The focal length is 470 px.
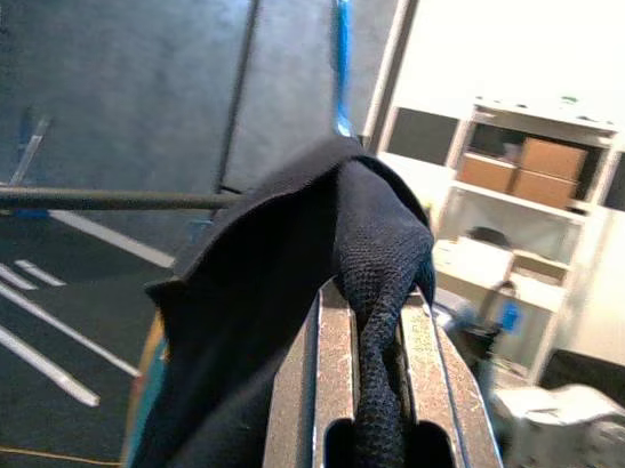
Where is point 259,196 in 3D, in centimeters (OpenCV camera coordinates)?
(-1.8, -1.3, 16.0)

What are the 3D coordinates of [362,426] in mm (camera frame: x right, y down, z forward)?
(7, 28, 68)

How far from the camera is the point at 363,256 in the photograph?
9.4 cm

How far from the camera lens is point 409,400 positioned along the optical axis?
0.070 meters

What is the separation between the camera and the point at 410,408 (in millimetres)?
69

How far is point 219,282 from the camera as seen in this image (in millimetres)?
167

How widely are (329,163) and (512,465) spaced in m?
0.279

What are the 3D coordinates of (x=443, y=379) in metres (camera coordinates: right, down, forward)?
(0.020, 0.022, 0.071)

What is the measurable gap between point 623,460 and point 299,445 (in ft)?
1.113

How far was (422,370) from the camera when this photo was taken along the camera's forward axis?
0.072m

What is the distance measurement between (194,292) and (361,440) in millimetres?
115

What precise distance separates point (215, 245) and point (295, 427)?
4.20 inches

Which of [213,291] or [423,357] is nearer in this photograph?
[423,357]

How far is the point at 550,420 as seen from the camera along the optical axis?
31.0 cm

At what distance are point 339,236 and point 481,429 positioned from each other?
0.052 metres

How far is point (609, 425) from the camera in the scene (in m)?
0.310

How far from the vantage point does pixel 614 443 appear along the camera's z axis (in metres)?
0.307

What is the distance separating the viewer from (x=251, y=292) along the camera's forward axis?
16.2 centimetres
